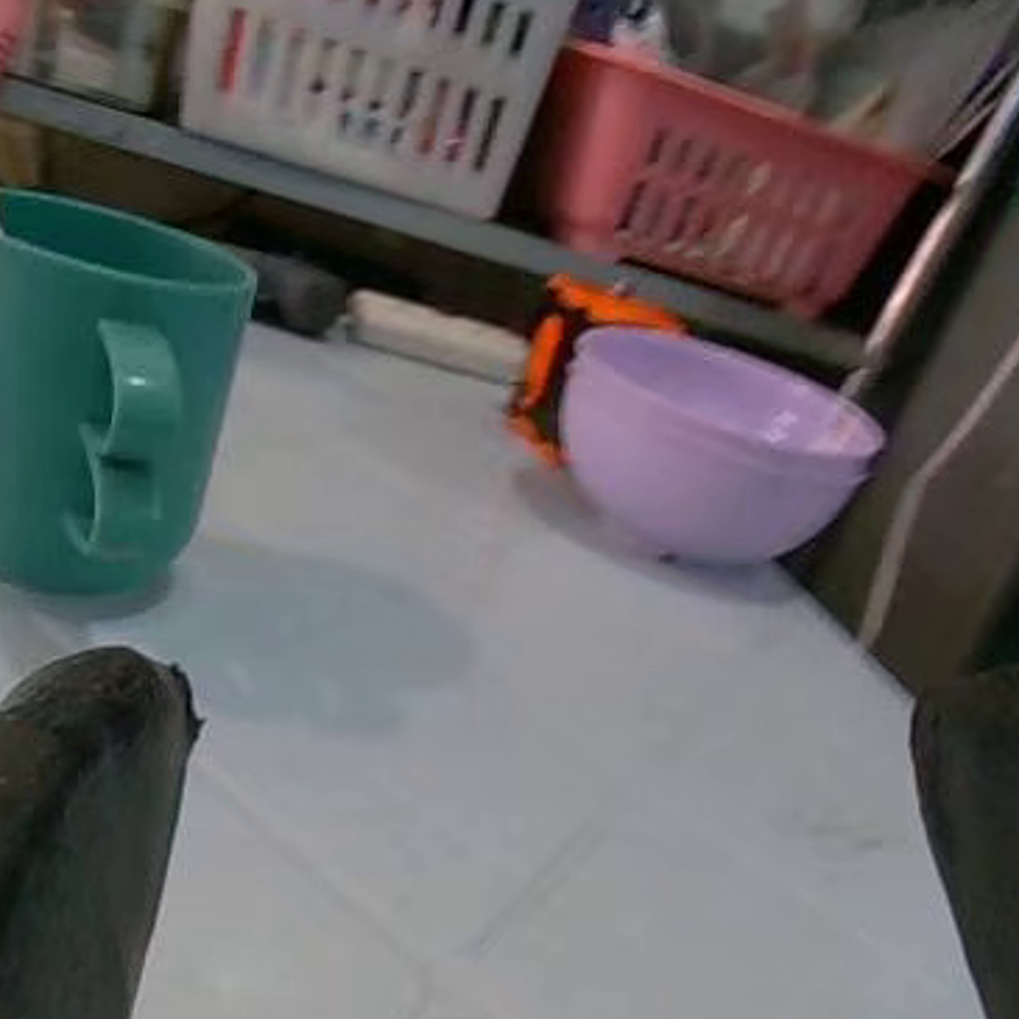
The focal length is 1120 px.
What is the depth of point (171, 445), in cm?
27.0
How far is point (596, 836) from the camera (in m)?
0.296
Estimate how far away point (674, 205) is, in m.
0.757
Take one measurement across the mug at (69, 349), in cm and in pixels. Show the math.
Actual size ≈ 11.0 cm
Opposite edges: (11, 583), (105, 210)
Apparent size = √((105 − 11)² + (583 − 210)²) = 385 px
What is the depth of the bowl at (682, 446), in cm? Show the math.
Actual size ≈ 13.3 cm
Opposite edges: (562, 406), (846, 501)
Apparent size = √((846 − 562)² + (501 − 406)²) = 299 px
Depth = focal length × actual size ÷ apparent size = 1120 × 13.3 ÷ 299 = 49.8 cm
